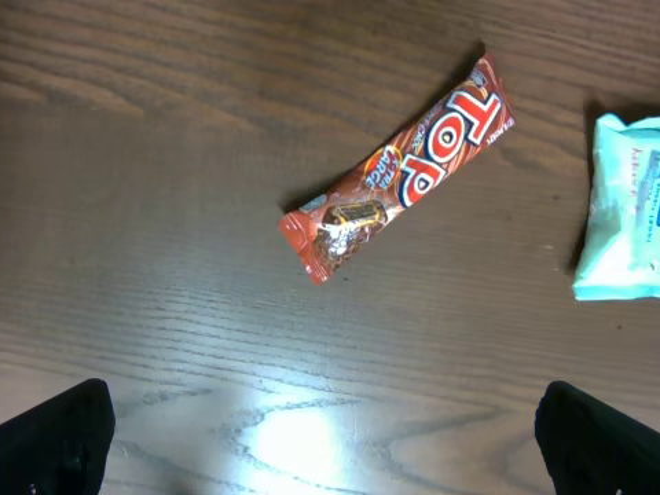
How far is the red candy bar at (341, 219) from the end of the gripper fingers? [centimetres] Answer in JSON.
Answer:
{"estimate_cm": 19.4}
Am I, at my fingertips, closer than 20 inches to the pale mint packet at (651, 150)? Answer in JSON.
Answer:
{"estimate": true}
